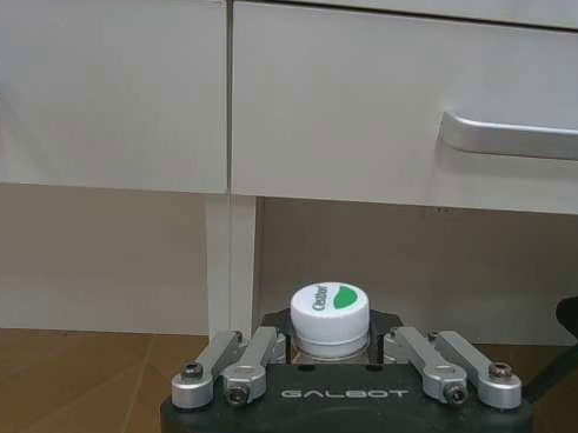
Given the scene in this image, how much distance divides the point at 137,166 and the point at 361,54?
15.9cm

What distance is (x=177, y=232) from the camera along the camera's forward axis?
0.848 metres

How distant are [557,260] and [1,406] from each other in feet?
3.456

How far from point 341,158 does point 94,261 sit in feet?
2.341

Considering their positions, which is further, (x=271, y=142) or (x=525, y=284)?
(x=525, y=284)

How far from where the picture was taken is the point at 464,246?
0.871 metres

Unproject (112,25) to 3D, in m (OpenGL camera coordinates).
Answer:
(-0.101, 0.109, -0.267)

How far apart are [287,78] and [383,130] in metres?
0.069

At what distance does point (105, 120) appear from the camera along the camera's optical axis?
0.290 meters

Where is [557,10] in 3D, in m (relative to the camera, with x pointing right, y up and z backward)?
(0.160, 0.124, -0.269)

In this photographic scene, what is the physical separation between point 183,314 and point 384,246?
422 mm

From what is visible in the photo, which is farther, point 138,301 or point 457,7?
point 138,301

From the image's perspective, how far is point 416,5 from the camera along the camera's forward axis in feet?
0.869

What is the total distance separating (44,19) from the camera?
10.50 inches

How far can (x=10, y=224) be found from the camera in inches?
32.93

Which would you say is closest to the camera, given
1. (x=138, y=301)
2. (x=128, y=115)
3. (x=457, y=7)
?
(x=457, y=7)

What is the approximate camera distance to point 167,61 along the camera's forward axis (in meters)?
0.278

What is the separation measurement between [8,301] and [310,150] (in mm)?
856

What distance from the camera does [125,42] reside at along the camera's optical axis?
0.891ft

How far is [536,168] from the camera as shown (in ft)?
1.011

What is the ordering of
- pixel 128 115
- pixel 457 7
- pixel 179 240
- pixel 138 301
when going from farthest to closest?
pixel 138 301 > pixel 179 240 > pixel 128 115 > pixel 457 7

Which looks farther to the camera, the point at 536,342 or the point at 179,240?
the point at 536,342

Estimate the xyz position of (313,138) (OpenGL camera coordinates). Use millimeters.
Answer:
(16, 50, -298)
